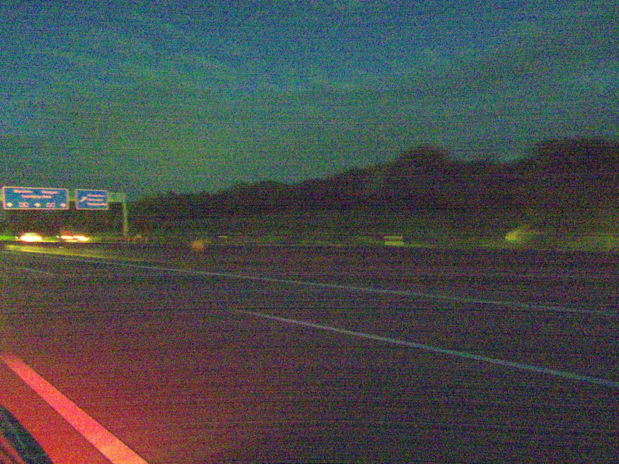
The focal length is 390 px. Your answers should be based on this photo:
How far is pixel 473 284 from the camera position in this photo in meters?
9.42

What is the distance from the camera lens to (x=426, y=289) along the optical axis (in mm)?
9541

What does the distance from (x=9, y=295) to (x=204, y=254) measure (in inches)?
320

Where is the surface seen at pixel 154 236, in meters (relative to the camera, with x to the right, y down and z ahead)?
(-28.18, 0.77, 70.58)

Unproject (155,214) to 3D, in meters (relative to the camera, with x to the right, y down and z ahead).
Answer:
(-30.51, -3.50, 77.07)

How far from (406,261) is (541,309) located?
4264mm

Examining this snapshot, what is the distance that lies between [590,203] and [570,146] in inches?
232

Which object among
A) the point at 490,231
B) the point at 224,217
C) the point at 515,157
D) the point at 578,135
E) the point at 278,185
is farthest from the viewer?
the point at 224,217

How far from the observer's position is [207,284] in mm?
11512

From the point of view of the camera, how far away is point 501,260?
30.1 feet

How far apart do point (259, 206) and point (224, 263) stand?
45.0m

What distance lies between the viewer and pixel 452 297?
26.9ft

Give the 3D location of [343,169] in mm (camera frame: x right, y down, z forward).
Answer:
(4589, -8234, 52274)

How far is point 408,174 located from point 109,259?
29.2 meters

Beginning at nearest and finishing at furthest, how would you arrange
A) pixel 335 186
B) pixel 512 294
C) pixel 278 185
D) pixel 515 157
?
pixel 512 294 → pixel 515 157 → pixel 335 186 → pixel 278 185

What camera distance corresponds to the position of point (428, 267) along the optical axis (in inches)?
408

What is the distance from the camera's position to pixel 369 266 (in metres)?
11.6

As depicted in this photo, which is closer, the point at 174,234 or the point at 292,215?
the point at 292,215

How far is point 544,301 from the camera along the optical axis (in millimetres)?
7574

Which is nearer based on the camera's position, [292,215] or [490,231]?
[490,231]

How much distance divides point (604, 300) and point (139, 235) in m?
79.2

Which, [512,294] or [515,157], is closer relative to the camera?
[512,294]

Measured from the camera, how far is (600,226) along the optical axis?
993 inches
